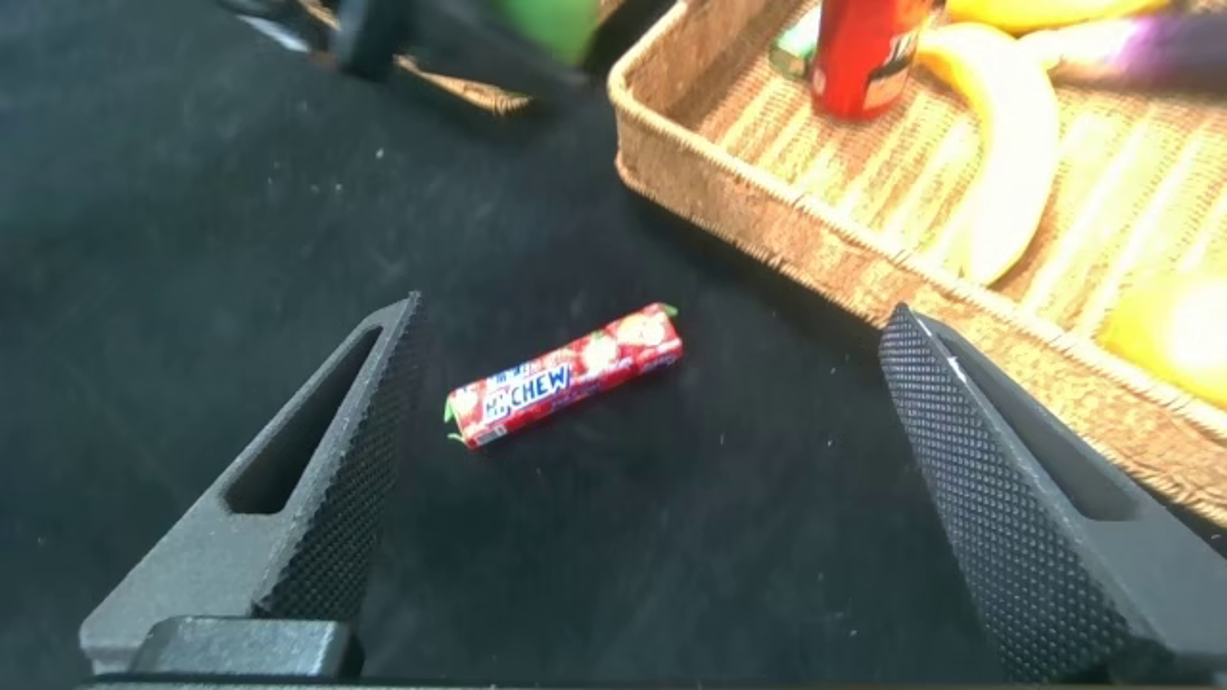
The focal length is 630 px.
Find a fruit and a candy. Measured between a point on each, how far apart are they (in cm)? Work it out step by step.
Fruit: at (969, 54), depth ≈ 37.6 cm
Candy: at (501, 403), depth ≈ 32.7 cm
Difference in the image plane ≈ 34.6 cm
Depth difference = 37.6 − 32.7 = 4.9 cm
Distance = √(difference in the image plane² + depth difference²) = √(34.6² + 4.9²) = 34.9 cm
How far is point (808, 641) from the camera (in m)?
0.288
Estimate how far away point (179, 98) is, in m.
0.477
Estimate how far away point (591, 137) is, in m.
0.425
